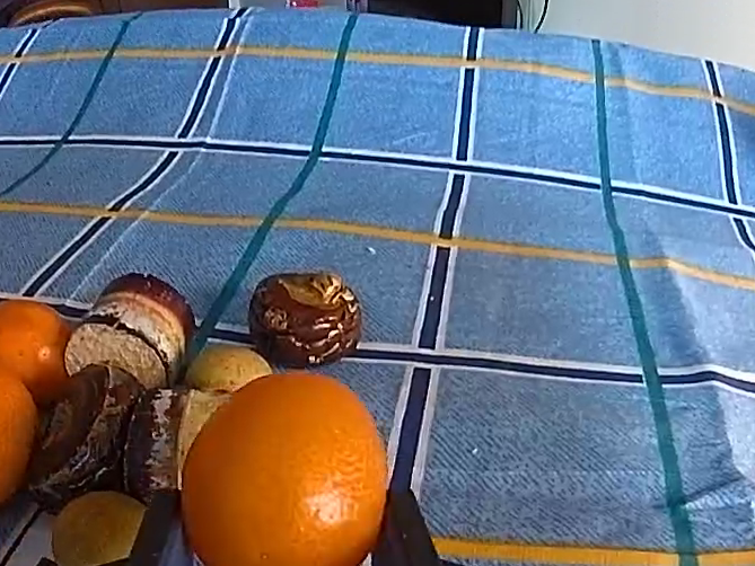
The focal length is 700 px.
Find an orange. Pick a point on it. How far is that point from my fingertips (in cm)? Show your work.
Where the fingertips would meet: pixel (282, 521), depth ≈ 12.9 cm
Orange: pixel (283, 477), depth ≈ 10.4 cm
Forward = object depth - fingertip depth = 10.4 - 12.9 = -2.5 cm
Right of the fingertips ≈ 0.0 cm
Down from the fingertips ≈ -1.4 cm
Total distance = sqrt(forward^2 + right^2 + down^2) = sqrt((-2.5)^2 + 0.0^2 + (-1.4)^2) = 2.9 cm
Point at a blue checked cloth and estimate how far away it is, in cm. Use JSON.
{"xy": [635, 374], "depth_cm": 21.2}
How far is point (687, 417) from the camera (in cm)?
19.1
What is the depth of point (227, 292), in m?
0.27
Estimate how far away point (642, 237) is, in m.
0.29
